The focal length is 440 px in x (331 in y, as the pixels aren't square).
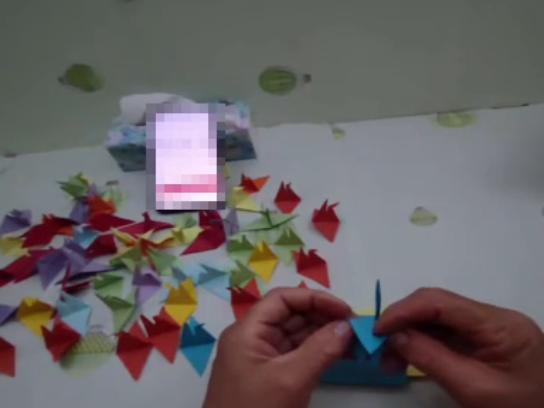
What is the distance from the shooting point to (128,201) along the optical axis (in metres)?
0.537

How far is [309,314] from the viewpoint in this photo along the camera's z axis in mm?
268

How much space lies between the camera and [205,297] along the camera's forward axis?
0.386m

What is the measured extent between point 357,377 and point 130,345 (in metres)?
0.185

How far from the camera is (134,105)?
558mm

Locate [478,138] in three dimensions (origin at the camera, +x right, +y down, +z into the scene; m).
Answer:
(0.258, -0.107, 0.552)

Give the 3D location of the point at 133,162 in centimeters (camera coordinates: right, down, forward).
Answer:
(-17.7, -6.8, 57.8)

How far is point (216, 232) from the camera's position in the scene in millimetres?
443

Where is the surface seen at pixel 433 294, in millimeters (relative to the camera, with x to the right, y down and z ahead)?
(84, 63, 224)

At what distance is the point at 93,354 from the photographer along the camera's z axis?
0.353 meters

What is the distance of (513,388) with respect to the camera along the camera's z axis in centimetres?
19.5

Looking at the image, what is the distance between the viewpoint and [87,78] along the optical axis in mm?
575

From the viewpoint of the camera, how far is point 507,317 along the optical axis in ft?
0.685

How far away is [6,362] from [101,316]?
0.083 metres
